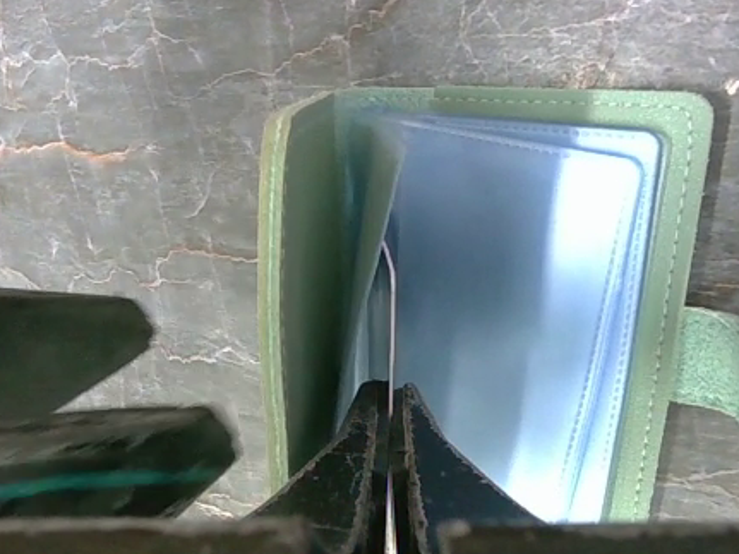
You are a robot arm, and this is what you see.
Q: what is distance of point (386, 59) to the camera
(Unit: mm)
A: That's 160 millimeters.
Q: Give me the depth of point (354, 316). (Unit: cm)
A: Around 15.3 centimeters.
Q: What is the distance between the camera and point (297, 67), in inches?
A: The camera is 6.8 inches from point (297, 67).
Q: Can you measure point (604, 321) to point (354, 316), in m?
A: 0.055 meters
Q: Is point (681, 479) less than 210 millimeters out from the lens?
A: Yes
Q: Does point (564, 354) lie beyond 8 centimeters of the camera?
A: Yes
